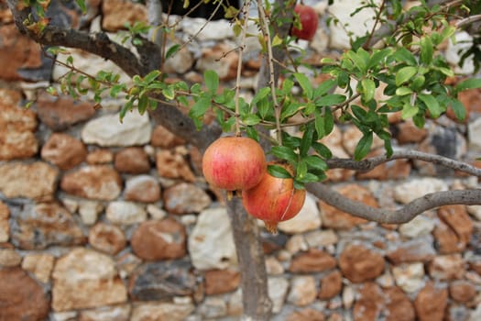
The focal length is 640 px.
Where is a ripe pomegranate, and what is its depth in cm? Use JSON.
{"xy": [274, 199], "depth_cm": 96.9}
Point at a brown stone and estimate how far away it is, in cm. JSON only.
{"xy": [46, 227], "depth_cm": 159.5}
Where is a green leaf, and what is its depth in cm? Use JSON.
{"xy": [426, 50], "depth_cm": 92.1}
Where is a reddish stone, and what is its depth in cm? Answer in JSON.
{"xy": [93, 182], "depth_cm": 162.0}
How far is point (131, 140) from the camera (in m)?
1.639
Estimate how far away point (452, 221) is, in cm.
179.8
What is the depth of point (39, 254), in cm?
160.4
